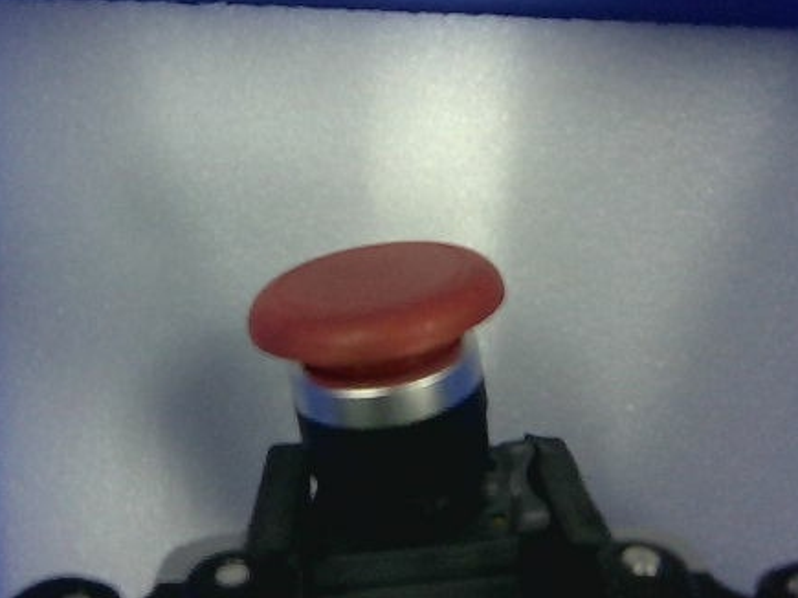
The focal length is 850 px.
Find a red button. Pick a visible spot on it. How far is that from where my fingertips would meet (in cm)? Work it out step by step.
Where the fingertips would meet: pixel (413, 494), depth ≈ 16.0 cm
Red button: pixel (376, 314), depth ≈ 13.6 cm
Forward = object depth - fingertip depth = 13.6 - 16.0 = -2.4 cm
Right of the fingertips ≈ -0.8 cm
Down from the fingertips ≈ -3.7 cm
Distance = sqrt(forward^2 + right^2 + down^2) = sqrt((-2.4)^2 + (-0.8)^2 + (-3.7)^2) = 4.5 cm
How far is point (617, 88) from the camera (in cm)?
15.6
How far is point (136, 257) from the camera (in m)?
0.16
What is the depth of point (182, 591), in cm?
11.4
